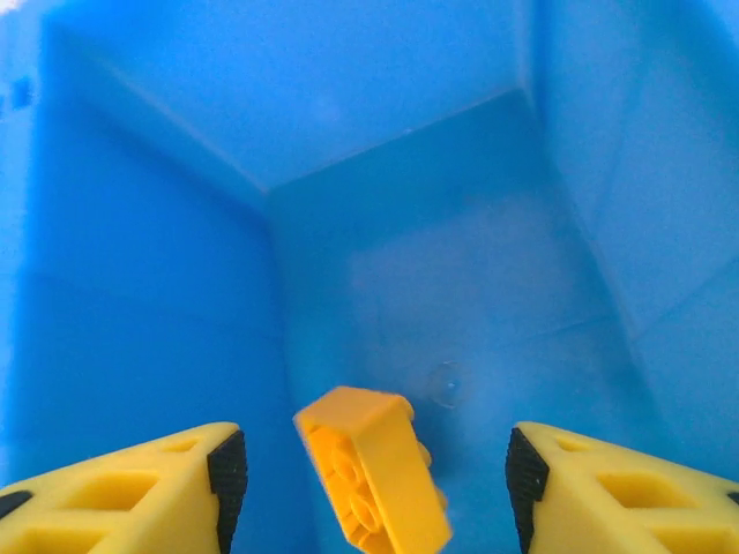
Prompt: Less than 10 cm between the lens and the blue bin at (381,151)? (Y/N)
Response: N

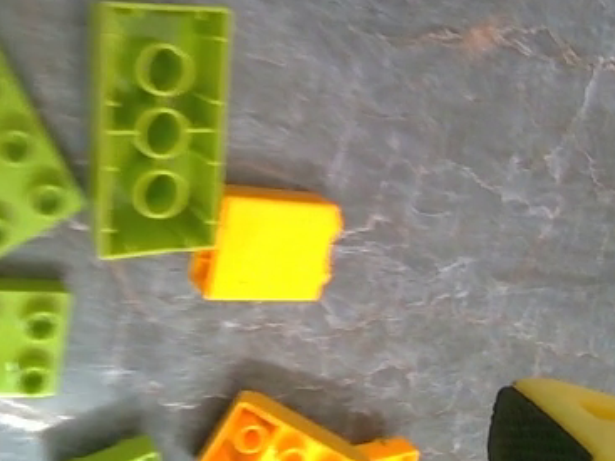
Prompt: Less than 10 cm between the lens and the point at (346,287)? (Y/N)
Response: N

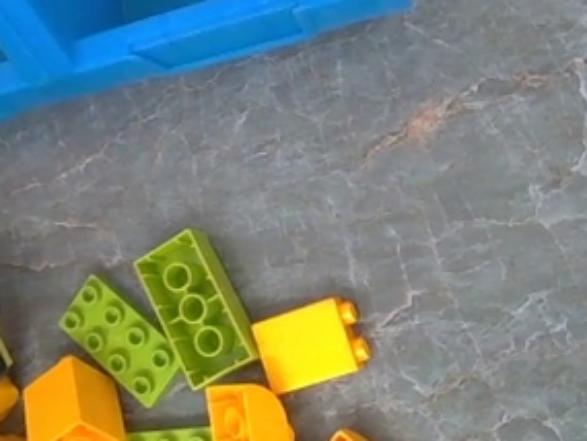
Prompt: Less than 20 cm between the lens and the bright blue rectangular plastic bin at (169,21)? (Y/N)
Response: N

